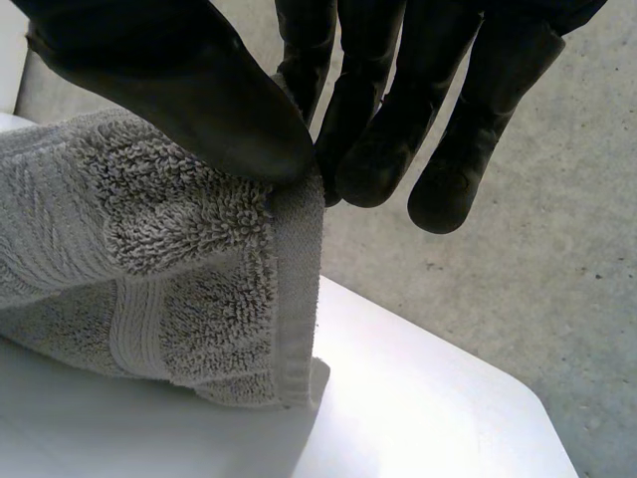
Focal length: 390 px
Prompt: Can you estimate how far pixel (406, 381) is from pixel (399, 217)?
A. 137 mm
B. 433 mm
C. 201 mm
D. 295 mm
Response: D

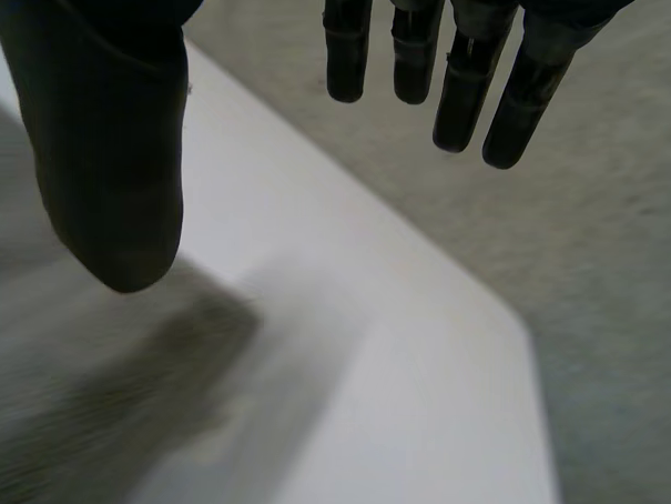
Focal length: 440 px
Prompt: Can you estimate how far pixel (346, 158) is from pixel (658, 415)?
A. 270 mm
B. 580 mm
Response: B

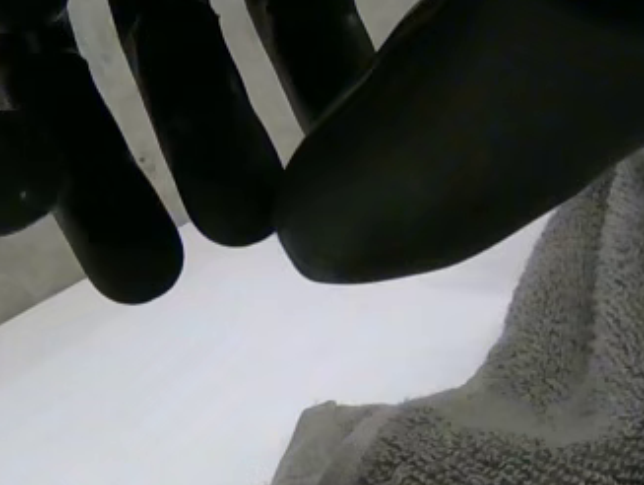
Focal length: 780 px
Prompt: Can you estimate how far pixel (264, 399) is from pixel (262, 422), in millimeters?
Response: 22 mm.

